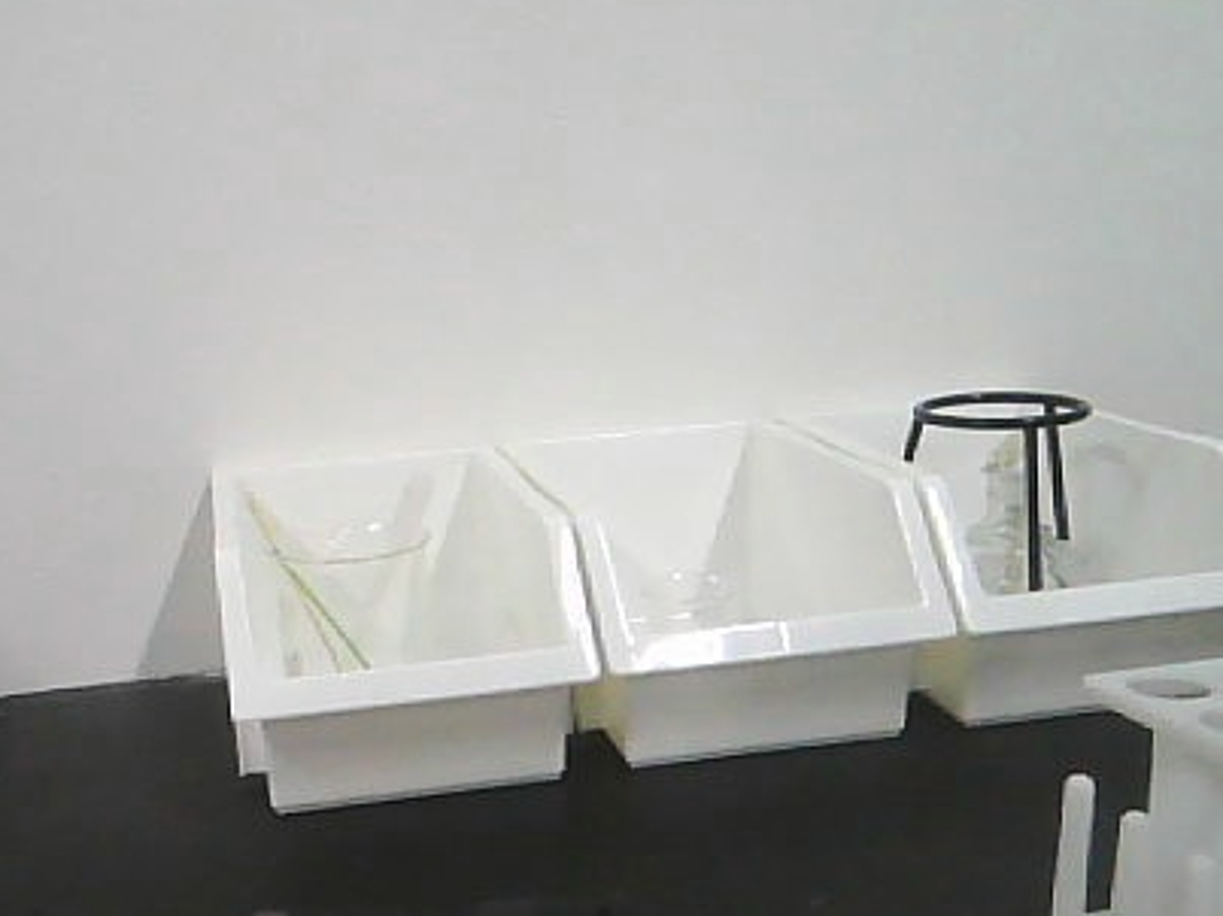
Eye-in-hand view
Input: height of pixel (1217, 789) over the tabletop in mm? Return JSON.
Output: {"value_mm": 82}
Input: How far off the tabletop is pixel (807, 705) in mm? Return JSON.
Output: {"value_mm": 22}
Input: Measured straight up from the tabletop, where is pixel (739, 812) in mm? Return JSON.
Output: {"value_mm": 0}
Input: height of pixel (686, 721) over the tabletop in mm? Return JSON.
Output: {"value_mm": 22}
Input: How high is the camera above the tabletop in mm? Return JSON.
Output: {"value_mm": 269}
